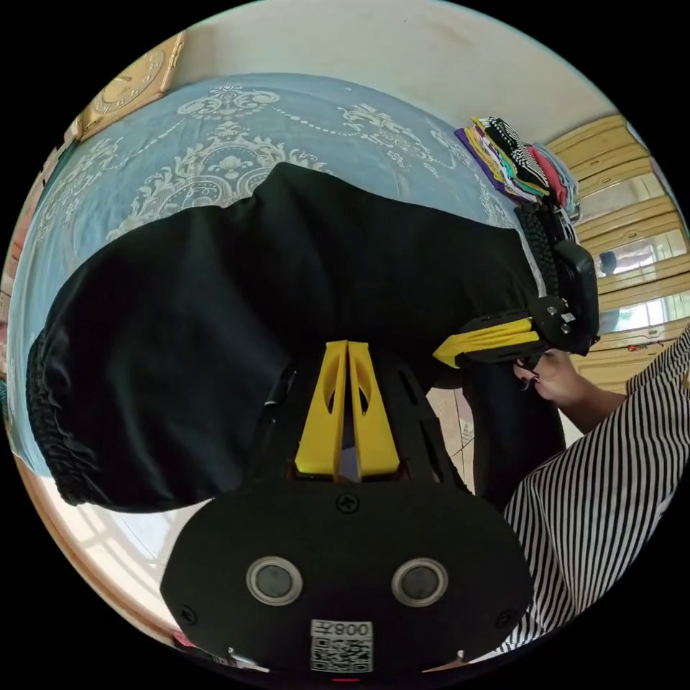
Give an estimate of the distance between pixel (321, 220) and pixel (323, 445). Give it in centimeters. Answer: 22.5cm.
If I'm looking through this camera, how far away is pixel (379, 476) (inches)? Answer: 2.4in.
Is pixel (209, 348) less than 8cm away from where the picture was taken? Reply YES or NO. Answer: NO.
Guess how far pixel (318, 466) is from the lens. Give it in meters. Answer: 0.062m.
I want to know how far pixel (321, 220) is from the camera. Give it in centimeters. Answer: 19.9cm.
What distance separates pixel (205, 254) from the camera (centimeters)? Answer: 15.0cm.
